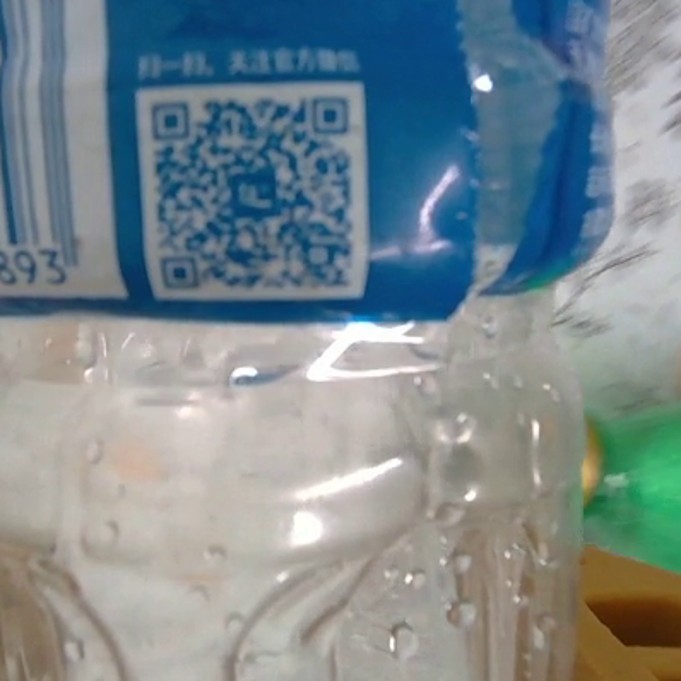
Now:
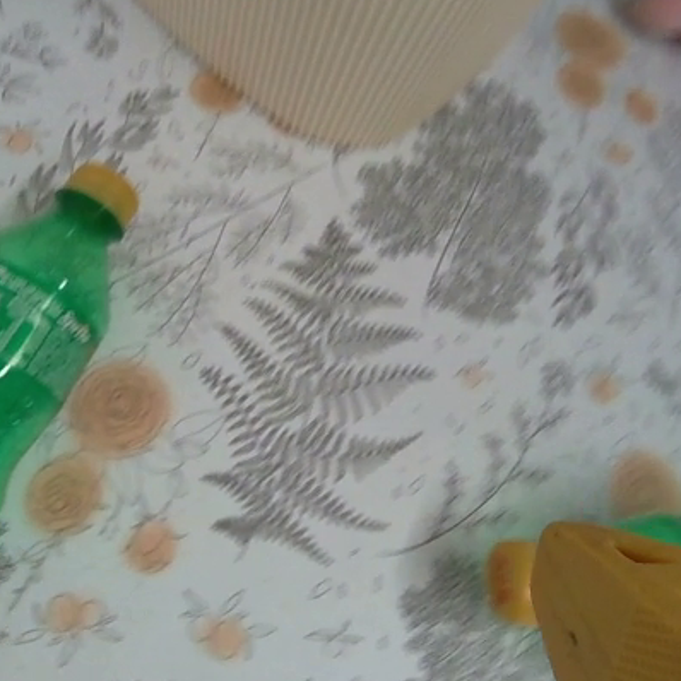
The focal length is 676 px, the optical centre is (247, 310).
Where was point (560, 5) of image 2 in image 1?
out of view
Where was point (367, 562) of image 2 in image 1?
hidden
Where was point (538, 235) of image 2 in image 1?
[674, 0]
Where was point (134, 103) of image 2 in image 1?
out of view
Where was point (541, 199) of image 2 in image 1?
out of view
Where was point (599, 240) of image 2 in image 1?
out of view
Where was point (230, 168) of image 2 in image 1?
out of view
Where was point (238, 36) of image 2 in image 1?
out of view
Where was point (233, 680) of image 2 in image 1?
hidden
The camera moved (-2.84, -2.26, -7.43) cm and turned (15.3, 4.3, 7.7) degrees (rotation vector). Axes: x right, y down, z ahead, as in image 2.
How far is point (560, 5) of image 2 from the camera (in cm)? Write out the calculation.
Match in image 1: out of view, so can't triangulate
Depth ~ 42.6 cm
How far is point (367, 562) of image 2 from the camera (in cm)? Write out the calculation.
Match in image 1: hidden, so can't triangulate
Depth ~ 27.0 cm
